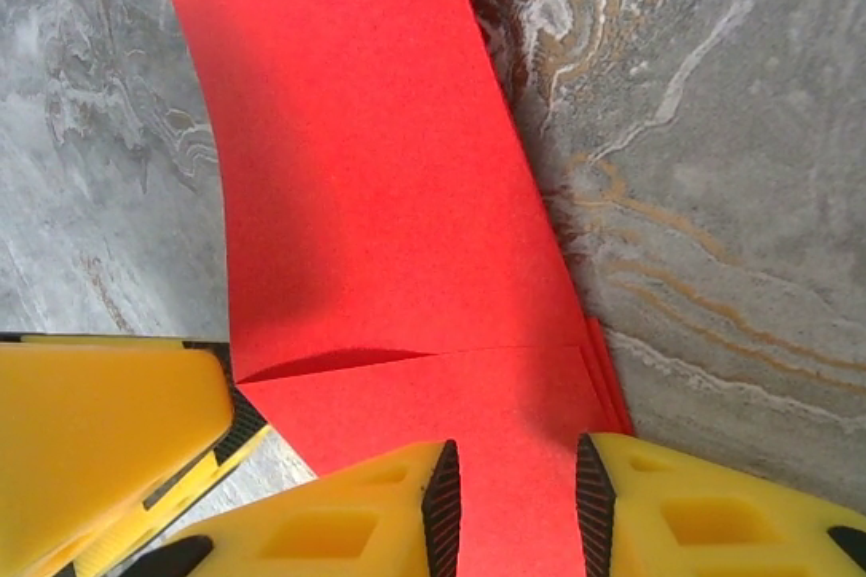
Where is the layered red paper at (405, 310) vertically relative to where my hand is pointing, in the wrist camera image? A rough figure will do.
Target offset 1 cm up.
What's the forward offset of the layered red paper from the fingertips along the tool axis? A rough figure will do.
The layered red paper: 3 cm.
Please say if the layered red paper is on the left or right of the tool.
That's left.
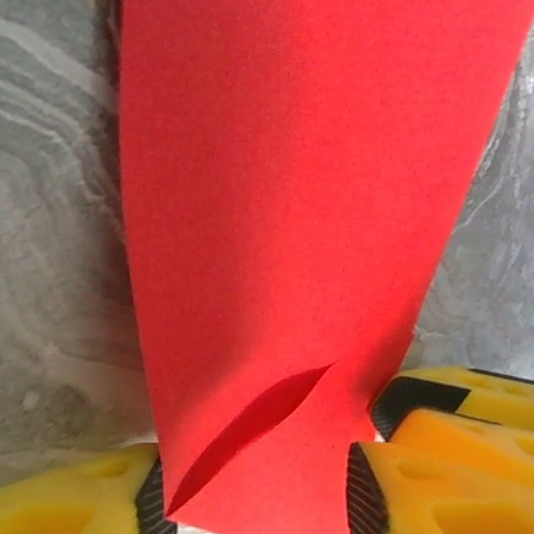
Where is the red paper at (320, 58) vertically relative to where my hand is pointing, in the wrist camera image? A rough figure will do.
Target offset 6 cm up.
What's the forward offset of the red paper from the fingertips along the tool axis? A rough figure will do.
The red paper: 2 cm.
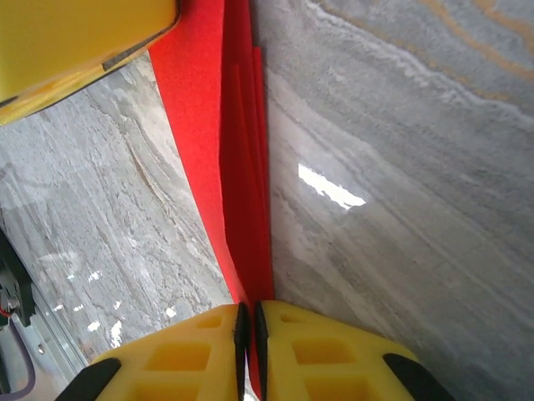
Where is the layered red paper at (207, 64) vertically relative to where my hand is pointing, in the wrist camera image? A rough figure will do.
Target offset 6 cm up.
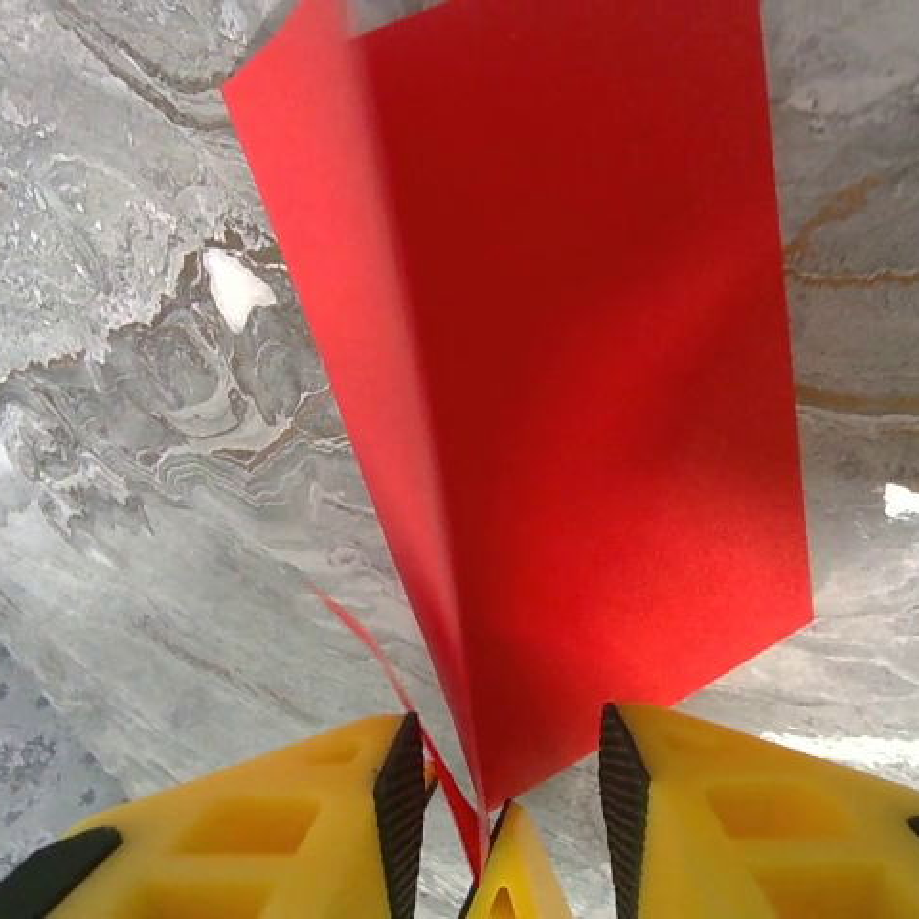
Where is the red paper at (519, 192) vertically relative to where my hand is pointing, in the wrist camera image? A rough figure will do.
Target offset 6 cm up.
